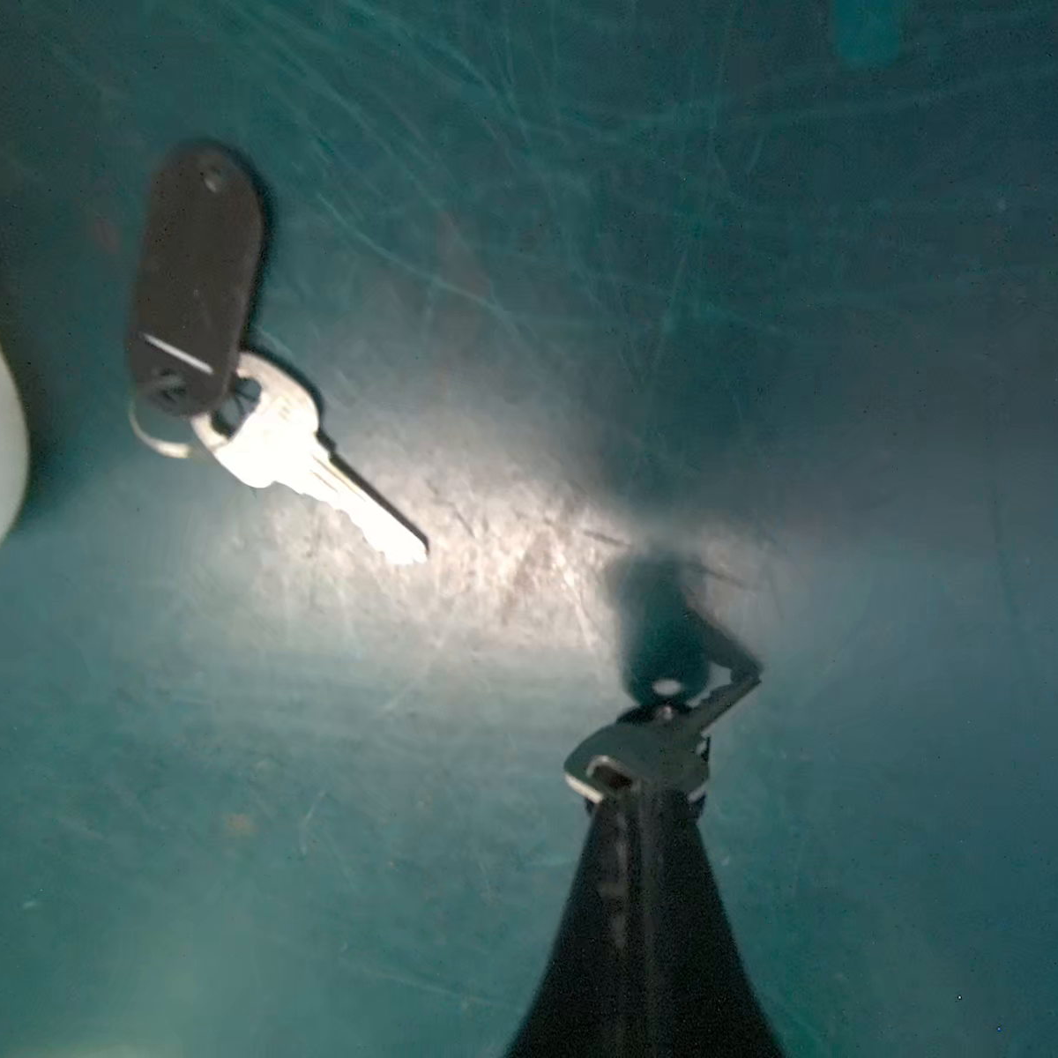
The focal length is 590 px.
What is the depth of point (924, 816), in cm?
15.3
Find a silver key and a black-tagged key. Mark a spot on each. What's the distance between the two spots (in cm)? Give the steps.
Silver key: pixel (272, 453), depth ≈ 12.6 cm
Black-tagged key: pixel (201, 244), depth ≈ 11.1 cm
Offset across the image ≈ 3.5 cm
Depth offset = 12.6 − 11.1 = 1.5 cm
Total distance = √(offset across the image² + depth offset²) = √(3.5² + 1.5²) = 3.8 cm
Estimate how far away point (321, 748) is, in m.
0.15
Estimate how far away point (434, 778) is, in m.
0.16
